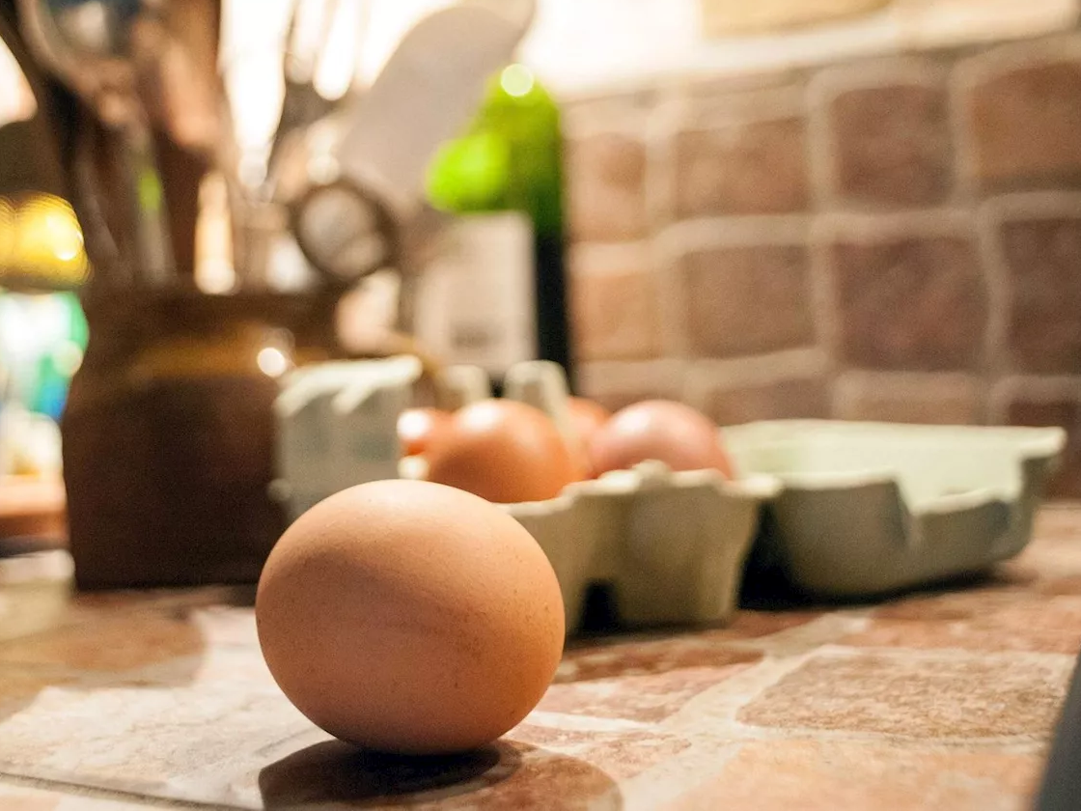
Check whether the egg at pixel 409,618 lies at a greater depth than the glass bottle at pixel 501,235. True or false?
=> false
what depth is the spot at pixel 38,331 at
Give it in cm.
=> It's roughly 76.2 cm from the lens.
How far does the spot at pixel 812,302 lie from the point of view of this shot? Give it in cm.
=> Close to 72.9 cm.
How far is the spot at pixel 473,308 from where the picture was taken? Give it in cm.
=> It's about 73.6 cm away.
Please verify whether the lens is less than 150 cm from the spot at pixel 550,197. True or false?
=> true
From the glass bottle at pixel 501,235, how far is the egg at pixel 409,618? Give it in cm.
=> Roughly 41.6 cm in a straight line.
